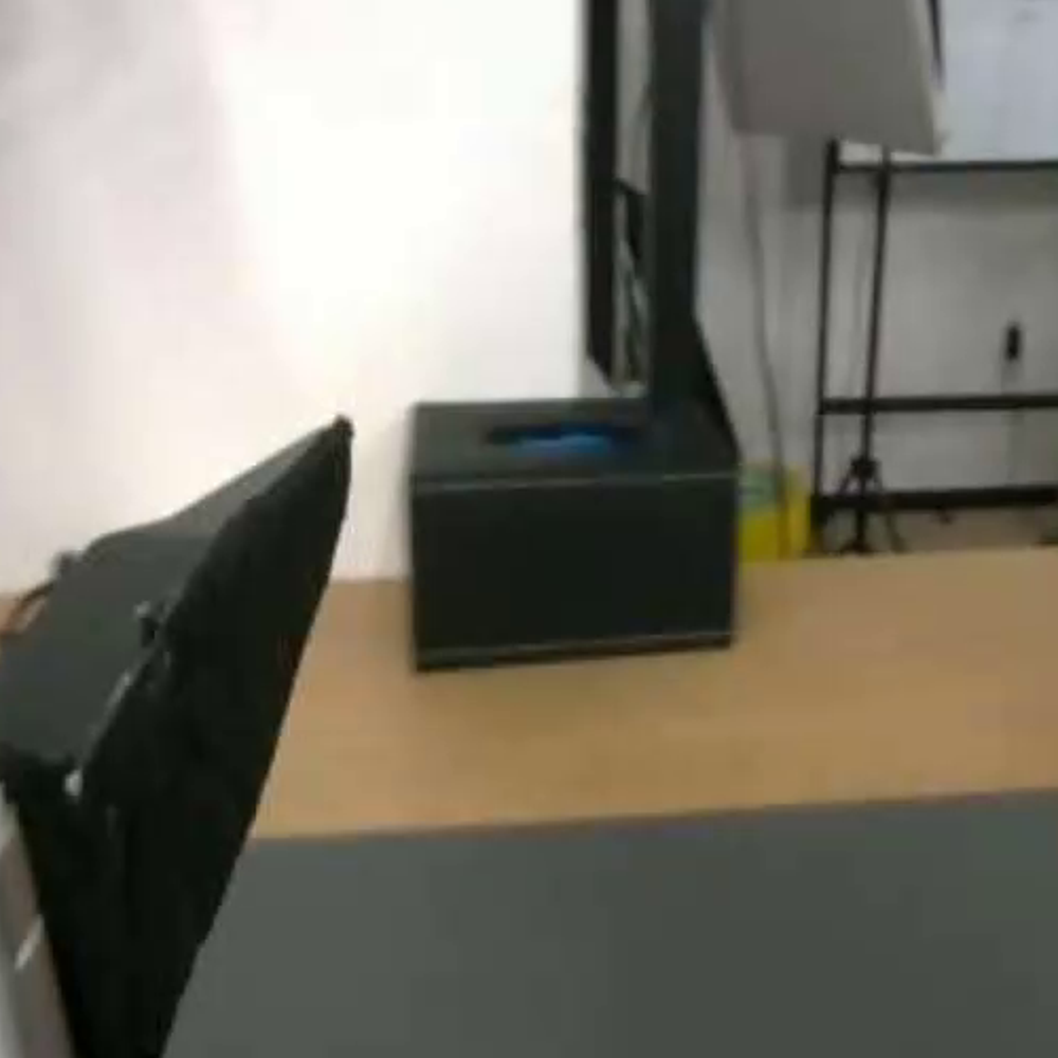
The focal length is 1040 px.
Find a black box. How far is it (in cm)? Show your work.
Location: (574, 527)
Opposite edges: (410, 537), (736, 529)
Size in the image = √((736 - 410)² + (537 - 529)²) = 326 px
Physical size ≈ 19.2 cm
Distance = focal length · physical size / size in the image = 1040 · 19.2 / 326 = 61.3 cm
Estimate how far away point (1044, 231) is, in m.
3.14
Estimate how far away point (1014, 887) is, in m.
0.47
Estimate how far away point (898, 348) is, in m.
3.15
